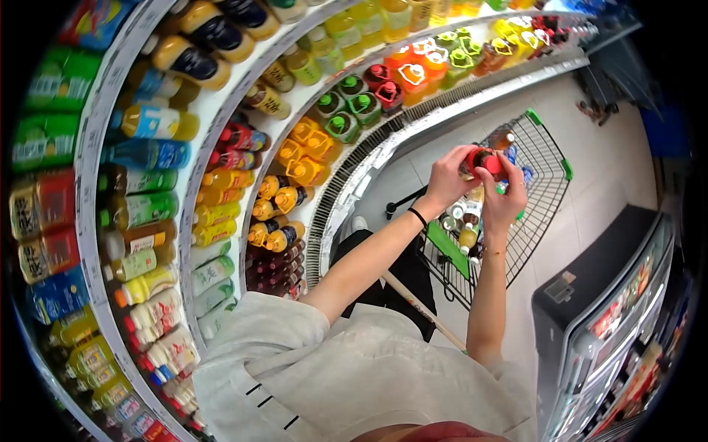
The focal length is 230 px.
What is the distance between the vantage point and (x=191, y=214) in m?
0.455

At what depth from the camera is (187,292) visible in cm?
49.5

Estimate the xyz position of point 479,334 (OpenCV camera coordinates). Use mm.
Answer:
(254, 229, 360)

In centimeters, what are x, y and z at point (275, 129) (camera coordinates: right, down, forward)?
(-24.6, -29.1, 65.6)

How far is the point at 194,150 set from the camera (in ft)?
1.266

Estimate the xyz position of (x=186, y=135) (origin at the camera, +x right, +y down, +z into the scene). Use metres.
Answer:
(-0.354, -0.180, 0.361)

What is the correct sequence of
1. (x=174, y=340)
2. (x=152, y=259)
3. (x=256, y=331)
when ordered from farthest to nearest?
(x=174, y=340) > (x=152, y=259) > (x=256, y=331)

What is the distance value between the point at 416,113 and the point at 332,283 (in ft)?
2.936

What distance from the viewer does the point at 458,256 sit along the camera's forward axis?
0.860m

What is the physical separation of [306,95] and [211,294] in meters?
0.747

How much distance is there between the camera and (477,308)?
1.245 ft

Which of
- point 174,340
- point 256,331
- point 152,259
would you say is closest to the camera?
point 256,331

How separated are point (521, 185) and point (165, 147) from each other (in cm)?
64.6

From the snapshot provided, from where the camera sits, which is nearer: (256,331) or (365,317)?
(256,331)

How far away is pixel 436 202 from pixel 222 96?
48.8 cm

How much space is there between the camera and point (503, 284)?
0.355 meters

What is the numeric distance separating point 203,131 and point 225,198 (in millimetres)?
282

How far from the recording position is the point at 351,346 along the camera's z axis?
0.858 feet

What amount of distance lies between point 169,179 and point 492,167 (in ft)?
2.123

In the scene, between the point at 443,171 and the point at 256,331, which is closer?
the point at 256,331

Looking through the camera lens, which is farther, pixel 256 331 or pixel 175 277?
pixel 175 277

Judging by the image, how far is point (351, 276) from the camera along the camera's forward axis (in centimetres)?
39.7

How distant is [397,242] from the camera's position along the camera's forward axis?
43.2cm
